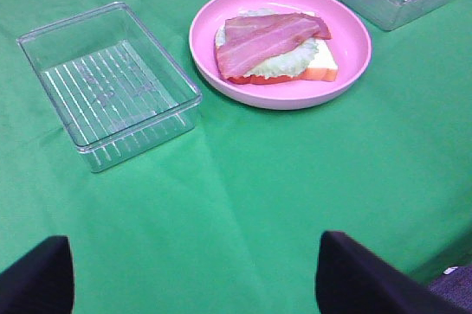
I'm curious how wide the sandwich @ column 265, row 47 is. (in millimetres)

131

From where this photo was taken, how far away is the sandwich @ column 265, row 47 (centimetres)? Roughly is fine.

49

